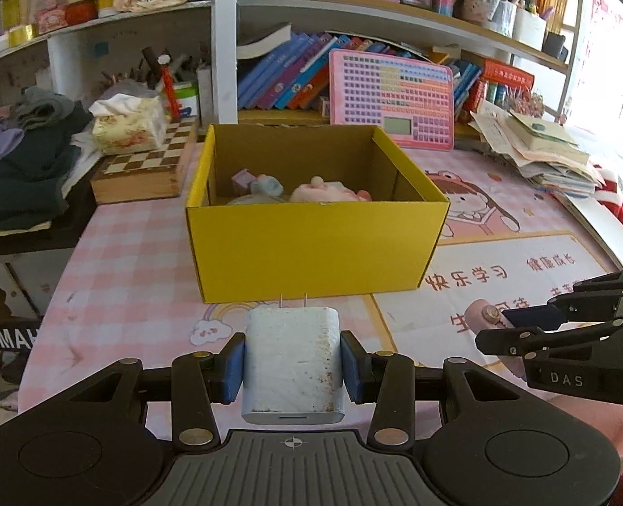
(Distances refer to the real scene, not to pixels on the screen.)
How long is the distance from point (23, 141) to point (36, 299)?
2.495 ft

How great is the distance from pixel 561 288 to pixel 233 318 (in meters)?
0.46

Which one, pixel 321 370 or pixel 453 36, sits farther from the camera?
pixel 453 36

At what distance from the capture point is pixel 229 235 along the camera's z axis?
28.0 cm

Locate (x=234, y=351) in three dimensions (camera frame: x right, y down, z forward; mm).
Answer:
(-28, 36, 115)

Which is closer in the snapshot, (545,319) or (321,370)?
(321,370)

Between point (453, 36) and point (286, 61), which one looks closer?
point (286, 61)

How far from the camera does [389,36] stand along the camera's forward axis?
789 mm

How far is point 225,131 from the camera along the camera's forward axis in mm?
422

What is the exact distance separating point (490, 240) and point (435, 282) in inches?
6.51

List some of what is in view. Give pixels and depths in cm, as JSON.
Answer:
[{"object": "pink knife", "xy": [483, 311], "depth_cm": 21.8}, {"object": "pink toy keyboard tablet", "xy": [389, 98], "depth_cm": 68.3}, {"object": "chessboard box", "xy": [147, 169], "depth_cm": 45.4}, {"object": "white plug-in charger", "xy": [292, 361], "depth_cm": 12.7}, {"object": "yellow cardboard box", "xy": [312, 250], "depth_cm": 30.7}, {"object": "pink checked desk mat", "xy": [124, 271], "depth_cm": 35.6}]

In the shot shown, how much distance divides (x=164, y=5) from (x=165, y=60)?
0.403 feet

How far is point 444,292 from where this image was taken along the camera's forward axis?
1.230 feet

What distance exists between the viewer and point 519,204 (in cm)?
58.4

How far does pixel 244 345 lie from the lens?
13.1 centimetres

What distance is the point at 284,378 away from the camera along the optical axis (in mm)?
122

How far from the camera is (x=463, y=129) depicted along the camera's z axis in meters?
0.79

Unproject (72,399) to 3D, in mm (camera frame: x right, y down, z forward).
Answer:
(-61, 37, 63)
